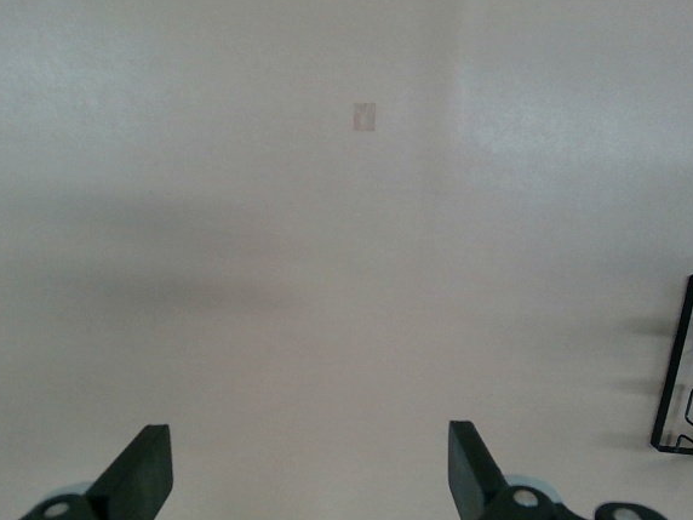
Between point <345, 85> and point <382, 416>, the one lying at greater depth is point <382, 416>.
Between point <36, 295> and point <137, 445>, the one lying at greater depth is point <36, 295>.
From where the picture was taken, point <139, 156> is about 0.51 meters away.
